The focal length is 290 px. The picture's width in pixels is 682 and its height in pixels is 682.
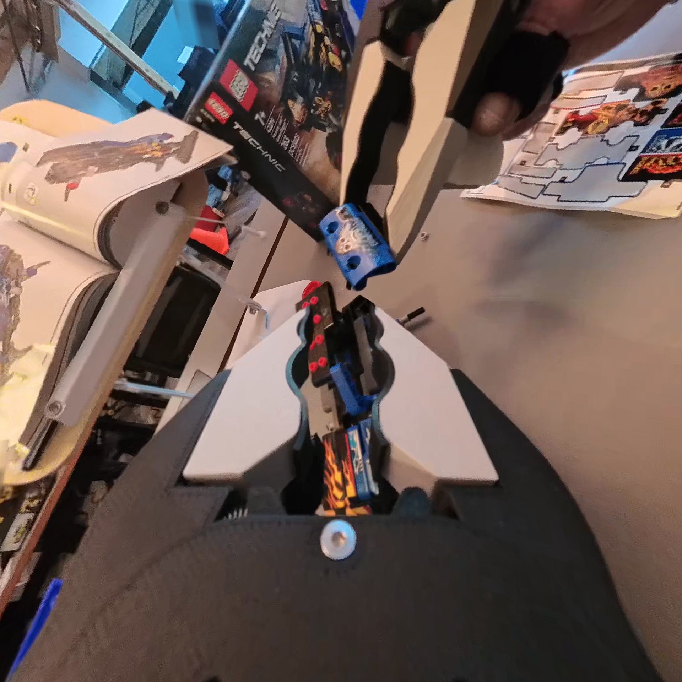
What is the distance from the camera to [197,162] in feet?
0.841

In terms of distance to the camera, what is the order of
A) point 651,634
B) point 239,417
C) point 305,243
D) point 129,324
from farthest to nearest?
point 305,243
point 129,324
point 651,634
point 239,417

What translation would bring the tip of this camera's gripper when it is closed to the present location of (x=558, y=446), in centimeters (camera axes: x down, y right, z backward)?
(7.3, 11.8, -0.3)

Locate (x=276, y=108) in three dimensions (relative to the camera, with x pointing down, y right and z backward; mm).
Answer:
(-237, -65, -292)

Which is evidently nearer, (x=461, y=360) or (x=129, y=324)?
(x=461, y=360)

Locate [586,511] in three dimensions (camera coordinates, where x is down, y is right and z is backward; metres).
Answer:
(0.083, 0.119, -0.139)

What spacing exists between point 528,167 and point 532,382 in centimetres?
17.2

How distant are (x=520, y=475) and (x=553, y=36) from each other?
0.183 m

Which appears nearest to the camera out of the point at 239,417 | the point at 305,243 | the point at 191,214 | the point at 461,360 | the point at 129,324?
the point at 239,417

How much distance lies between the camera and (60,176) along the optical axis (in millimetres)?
242

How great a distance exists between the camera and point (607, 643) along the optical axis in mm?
42

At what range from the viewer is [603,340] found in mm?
158

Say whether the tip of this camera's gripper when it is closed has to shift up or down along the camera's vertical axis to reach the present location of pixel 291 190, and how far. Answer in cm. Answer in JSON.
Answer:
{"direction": "up", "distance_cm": 16.1}

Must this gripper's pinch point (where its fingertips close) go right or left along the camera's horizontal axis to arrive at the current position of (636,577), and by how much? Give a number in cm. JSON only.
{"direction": "right", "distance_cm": 12.6}

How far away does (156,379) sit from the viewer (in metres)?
2.961

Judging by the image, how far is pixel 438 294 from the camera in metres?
0.242

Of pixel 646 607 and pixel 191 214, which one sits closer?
pixel 646 607

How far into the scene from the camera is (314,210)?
0.359 meters

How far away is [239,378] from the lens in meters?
0.090

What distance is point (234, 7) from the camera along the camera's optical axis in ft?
9.516

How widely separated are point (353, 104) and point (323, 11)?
30.1 centimetres

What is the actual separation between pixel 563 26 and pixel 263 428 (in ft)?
0.680

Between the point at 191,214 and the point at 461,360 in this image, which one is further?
the point at 191,214

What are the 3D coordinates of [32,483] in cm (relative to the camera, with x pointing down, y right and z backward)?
(66.5, -143.8, -133.3)

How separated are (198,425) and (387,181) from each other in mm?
189

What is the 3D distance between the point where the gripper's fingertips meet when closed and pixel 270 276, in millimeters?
358

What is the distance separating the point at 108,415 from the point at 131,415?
934mm
